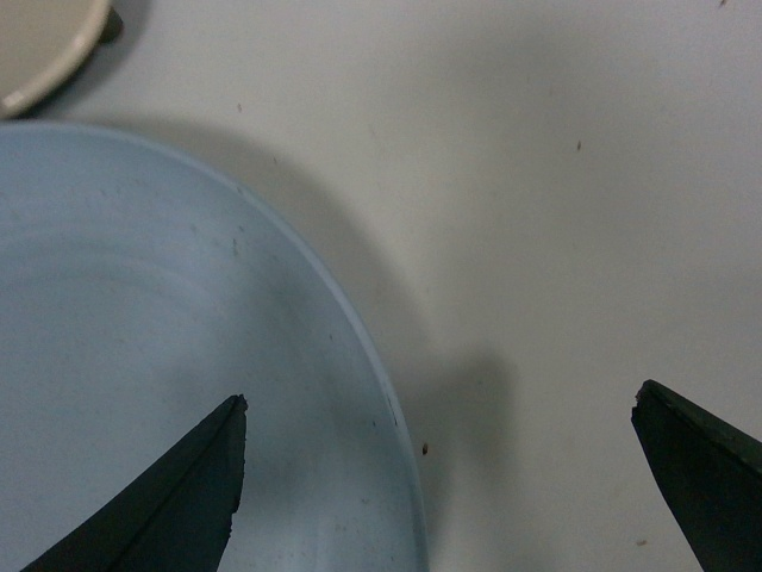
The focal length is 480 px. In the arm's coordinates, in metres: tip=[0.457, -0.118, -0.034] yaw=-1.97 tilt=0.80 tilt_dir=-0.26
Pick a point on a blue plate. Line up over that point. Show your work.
Blue plate: pixel (156, 359)
Spot straight below the gripper: (426, 405)
Offset right in the image ~ -0.081 m
Offset up in the image ~ 0.011 m
Image right, in the arm's axes = (cos(yaw), sin(yaw)) = (cos(-1.97), sin(-1.97)) = (-0.389, -0.921)
Image up, in the arm's axes = (-sin(yaw), cos(yaw)) = (0.921, -0.389)
Move = offset right * image right + offset up * image up = -0.081 * (-0.389, -0.921) + 0.011 * (0.921, -0.389) = (0.042, 0.070) m
Target = tip + move = (0.457, -0.118) + (0.042, 0.070) = (0.499, -0.048) m
Distance to move = sqrt(0.042**2 + 0.070**2) = 0.082 m
Lined up already (within 0.02 m)? 0.082 >= 0.02, so no
